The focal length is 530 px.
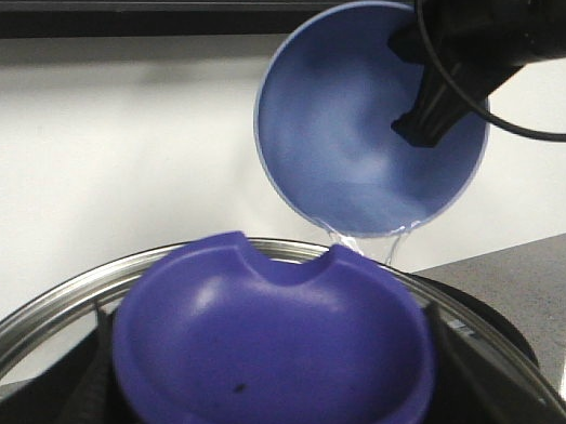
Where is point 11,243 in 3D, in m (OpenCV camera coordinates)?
(-0.228, 0.027, 0.451)

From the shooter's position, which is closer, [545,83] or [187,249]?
[187,249]

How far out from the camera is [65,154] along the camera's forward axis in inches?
17.52

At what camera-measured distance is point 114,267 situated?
0.602 feet

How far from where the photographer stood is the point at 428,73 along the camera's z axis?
28.7 centimetres

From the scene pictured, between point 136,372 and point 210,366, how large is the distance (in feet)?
0.06

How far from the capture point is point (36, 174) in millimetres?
441

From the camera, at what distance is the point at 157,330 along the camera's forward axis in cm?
10.7

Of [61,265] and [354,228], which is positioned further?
[61,265]

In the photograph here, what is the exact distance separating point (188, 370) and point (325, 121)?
27.6cm

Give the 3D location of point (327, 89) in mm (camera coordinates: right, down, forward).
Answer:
(30, -82, 353)

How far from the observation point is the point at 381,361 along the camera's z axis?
0.354 feet

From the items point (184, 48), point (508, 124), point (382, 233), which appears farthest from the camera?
point (184, 48)

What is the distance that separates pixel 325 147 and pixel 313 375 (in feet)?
0.88

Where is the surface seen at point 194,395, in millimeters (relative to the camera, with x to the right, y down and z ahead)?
(-17, 34, 102)

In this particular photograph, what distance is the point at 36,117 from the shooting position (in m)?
0.43

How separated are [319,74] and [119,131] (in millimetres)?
202

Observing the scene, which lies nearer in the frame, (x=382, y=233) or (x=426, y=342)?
(x=426, y=342)

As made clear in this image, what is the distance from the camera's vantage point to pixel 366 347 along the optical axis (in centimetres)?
11.1

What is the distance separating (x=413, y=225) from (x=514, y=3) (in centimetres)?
14.2

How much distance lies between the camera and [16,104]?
0.42 metres

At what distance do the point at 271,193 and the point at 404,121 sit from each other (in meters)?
0.26

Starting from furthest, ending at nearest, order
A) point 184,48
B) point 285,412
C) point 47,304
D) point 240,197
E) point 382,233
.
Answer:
point 240,197
point 184,48
point 382,233
point 47,304
point 285,412
